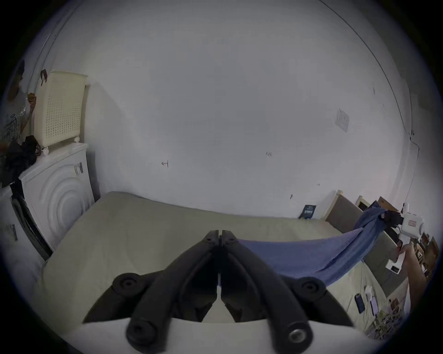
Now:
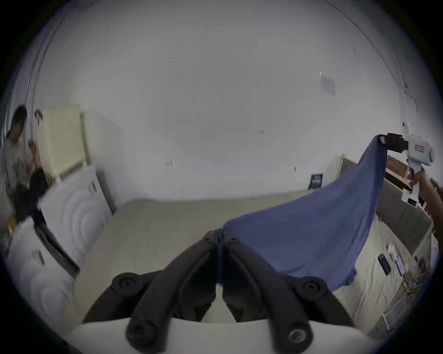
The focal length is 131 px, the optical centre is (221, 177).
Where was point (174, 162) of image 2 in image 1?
[170, 163]
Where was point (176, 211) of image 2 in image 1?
[161, 216]
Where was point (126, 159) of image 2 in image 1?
[120, 147]
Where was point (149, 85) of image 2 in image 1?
[164, 72]
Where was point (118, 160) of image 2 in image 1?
[112, 145]
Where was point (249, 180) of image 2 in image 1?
[244, 199]
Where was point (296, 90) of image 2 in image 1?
[314, 119]
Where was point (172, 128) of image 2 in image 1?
[177, 126]
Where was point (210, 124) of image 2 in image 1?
[219, 132]
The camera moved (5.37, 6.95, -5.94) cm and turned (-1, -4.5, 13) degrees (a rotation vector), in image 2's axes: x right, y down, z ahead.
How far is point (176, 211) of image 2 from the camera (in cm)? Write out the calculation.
Same point in image 1: (161, 216)
Lens distortion: too large to triangulate
Estimated depth ≈ 78.4 cm
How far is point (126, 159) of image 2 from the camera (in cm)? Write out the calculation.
Same point in image 1: (120, 147)
Lens distortion: too large to triangulate
Estimated depth ≈ 80.4 cm
